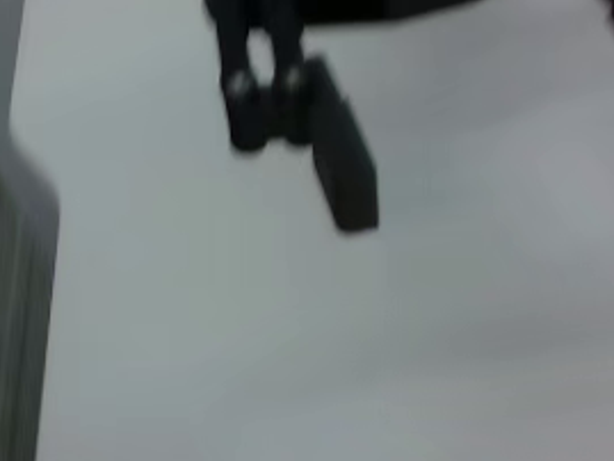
What's the range from the camera to the spot at column 562, row 117? Roughly is fine. Around 456 mm
What's the range from the camera to the spot at column 103, row 211? Roughly is fine. Around 474 mm
What's the range from the camera to the spot at column 553, row 92? Roughly is fine. Around 466 mm
What's the range from the camera to the spot at column 601, row 270? Roughly is fine. Around 404 mm
What's the range from the camera to the spot at column 574, row 405? Roughly is fine. Around 370 mm
What's the range from the camera to the spot at column 304, row 389? Roughly is fine. Around 394 mm
